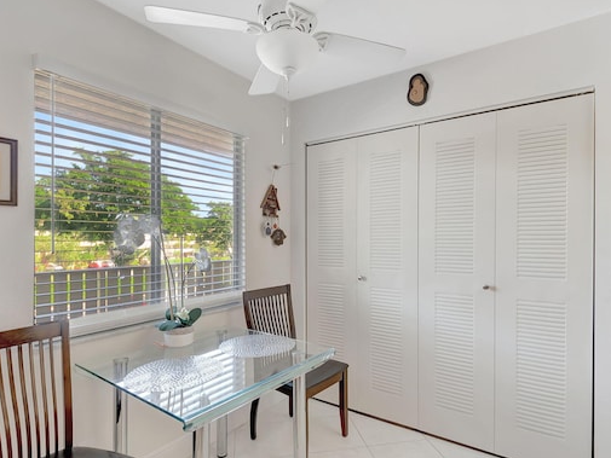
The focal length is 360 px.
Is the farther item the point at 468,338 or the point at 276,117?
the point at 276,117

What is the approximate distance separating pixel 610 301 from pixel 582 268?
19 centimetres

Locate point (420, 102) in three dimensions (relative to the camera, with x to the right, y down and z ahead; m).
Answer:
(0.76, -0.84, 2.38)

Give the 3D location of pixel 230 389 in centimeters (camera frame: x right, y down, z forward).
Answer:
(-28, 60, 132)

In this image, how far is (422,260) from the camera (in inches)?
93.9

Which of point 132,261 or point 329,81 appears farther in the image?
point 329,81

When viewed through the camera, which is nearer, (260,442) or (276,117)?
(260,442)

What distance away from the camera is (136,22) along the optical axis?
1.93 m

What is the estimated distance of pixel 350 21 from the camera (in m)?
1.91

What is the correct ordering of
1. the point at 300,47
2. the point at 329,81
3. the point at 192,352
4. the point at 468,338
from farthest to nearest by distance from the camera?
the point at 329,81 → the point at 468,338 → the point at 192,352 → the point at 300,47

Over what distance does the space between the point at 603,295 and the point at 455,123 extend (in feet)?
4.11

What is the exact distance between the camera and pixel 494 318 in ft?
7.02

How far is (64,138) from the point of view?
1.67 meters

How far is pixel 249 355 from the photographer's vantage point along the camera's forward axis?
1702 mm

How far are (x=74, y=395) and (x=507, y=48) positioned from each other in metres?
2.93

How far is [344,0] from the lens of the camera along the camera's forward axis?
5.71ft

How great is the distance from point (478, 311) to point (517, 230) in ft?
1.77

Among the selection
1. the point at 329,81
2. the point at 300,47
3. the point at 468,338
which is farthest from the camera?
the point at 329,81

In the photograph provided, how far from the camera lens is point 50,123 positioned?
1.62m

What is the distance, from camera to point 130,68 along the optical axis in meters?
1.91

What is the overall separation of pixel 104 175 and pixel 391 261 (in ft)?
6.03

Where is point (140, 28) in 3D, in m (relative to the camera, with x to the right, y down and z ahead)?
(-0.88, -1.08, 1.95)

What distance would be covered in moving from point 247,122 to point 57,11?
4.05 ft
